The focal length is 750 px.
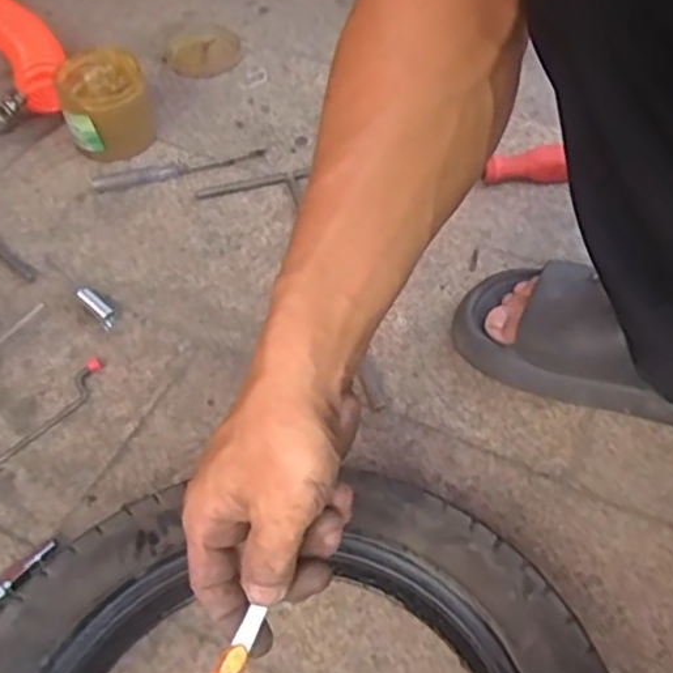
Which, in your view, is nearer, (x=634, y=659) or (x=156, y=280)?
(x=634, y=659)

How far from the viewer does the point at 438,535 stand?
1.431 ft

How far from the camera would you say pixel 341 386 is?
353 mm

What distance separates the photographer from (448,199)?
1.191 feet

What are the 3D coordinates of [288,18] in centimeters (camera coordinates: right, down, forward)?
(-5.8, -38.2, 90.4)

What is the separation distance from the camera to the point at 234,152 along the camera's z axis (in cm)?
75.4

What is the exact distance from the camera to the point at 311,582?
1.132ft

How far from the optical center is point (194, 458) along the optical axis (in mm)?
546

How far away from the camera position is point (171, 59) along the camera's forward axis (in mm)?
845

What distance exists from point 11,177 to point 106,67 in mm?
141

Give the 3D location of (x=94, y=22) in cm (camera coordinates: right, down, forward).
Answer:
(-28.4, -36.9, 89.1)

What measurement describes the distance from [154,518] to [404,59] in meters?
0.29

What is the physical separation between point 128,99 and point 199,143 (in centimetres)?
8.0

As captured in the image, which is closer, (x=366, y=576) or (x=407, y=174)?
(x=407, y=174)

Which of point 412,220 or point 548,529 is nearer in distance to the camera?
point 412,220

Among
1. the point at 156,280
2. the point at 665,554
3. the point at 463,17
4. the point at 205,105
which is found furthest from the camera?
the point at 205,105

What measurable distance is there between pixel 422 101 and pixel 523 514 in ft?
0.99

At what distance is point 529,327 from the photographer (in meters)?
0.55

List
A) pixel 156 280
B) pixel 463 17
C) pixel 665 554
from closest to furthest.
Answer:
pixel 463 17 < pixel 665 554 < pixel 156 280

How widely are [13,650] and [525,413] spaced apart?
14.59 inches

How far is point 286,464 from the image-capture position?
0.32 m

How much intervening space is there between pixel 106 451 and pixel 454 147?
343mm

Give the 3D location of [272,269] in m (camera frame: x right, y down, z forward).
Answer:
(-0.056, -0.058, 0.657)
